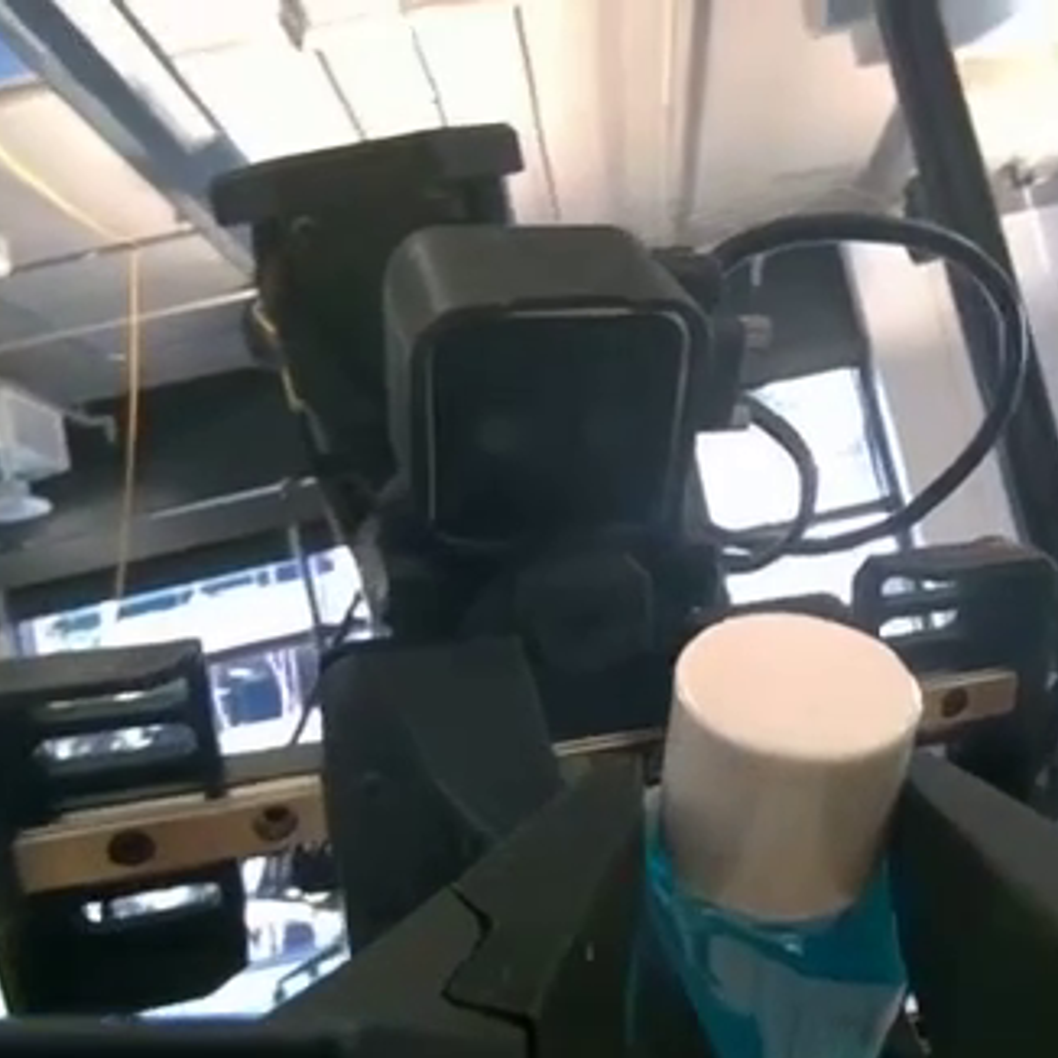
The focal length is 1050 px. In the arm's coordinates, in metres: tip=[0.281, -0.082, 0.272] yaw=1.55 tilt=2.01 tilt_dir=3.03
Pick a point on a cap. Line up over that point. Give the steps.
Cap: pixel (790, 767)
Where the gripper would land: (832, 1051)
Gap right in the image ≈ -0.001 m
Gap up in the image ≈ -0.023 m (measured in the arm's xy plane; from this camera angle, the point appears above the landing spot)
Image right, in the arm's axes = (cos(yaw), sin(yaw)) = (cos(1.55), sin(1.55)) = (0.021, 1.000)
Image up, in the arm's axes = (-sin(yaw), cos(yaw)) = (-1.000, 0.021)
Move = gap right × image right + gap up × image up = -0.001 × (0.021, 1.000) + (-0.023) × (-1.000, 0.021) = (0.023, -0.001) m
Target = tip + move = (0.281, -0.082) + (0.023, -0.001) = (0.304, -0.083) m
Distance to move = √(0.023² + (-0.001)²) = 0.023 m
Lined up already (within 0.02 m)? 0.023 ≥ 0.02, so no
